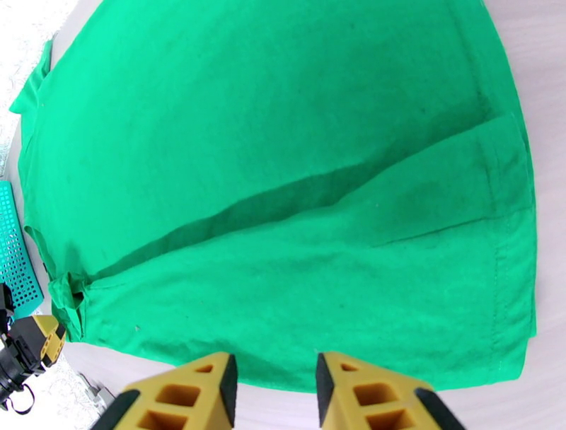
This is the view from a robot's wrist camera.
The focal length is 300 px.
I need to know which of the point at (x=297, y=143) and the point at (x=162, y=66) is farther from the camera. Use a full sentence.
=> Of the pair the point at (x=297, y=143) and the point at (x=162, y=66), the one farther out is the point at (x=162, y=66).
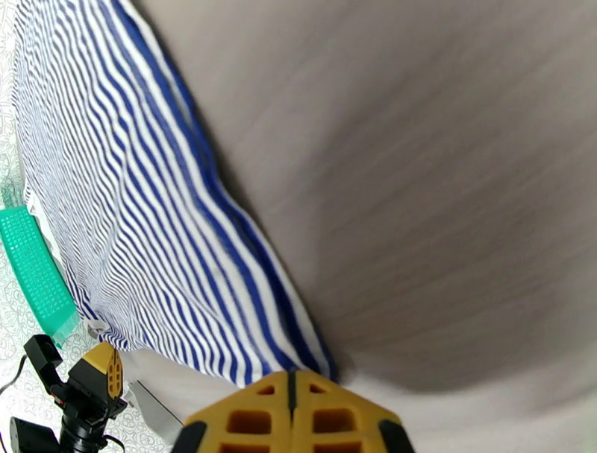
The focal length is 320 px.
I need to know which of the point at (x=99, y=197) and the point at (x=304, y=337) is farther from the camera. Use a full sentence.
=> Of the pair the point at (x=99, y=197) and the point at (x=304, y=337), the one farther out is the point at (x=99, y=197).
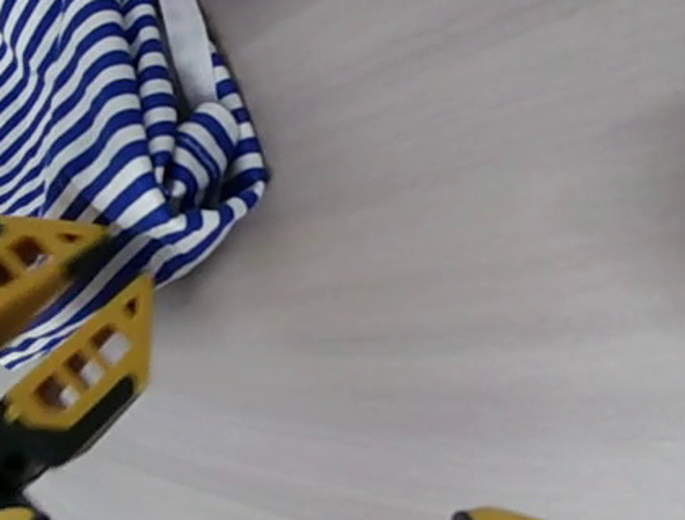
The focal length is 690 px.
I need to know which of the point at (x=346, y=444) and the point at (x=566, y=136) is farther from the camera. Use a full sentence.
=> Of the pair the point at (x=346, y=444) and the point at (x=566, y=136), the one farther out is the point at (x=346, y=444).
